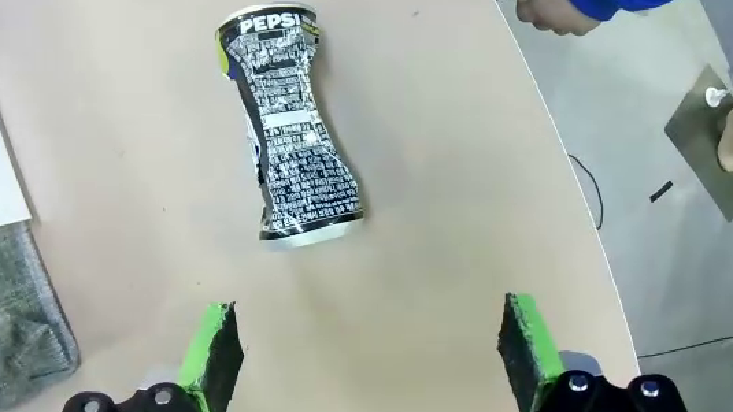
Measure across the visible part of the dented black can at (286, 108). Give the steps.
Real size ≈ 10.7 cm
Opposite edges: (264, 6), (317, 243)
Size in the image = √((317 − 264)² + (243 − 6)²) = 243 px
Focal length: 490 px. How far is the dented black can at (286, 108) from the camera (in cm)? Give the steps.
Distance = focal length × real size ÷ size in the image = 490 × 10.7 ÷ 243 = 21.6 cm
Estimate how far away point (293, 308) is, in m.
0.26
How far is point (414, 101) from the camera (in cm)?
26.3
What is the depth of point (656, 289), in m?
1.15
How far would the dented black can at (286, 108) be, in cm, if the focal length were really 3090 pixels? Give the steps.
Distance = focal length × real size ÷ size in the image = 3090 × 10.7 ÷ 243 = 136.1 cm
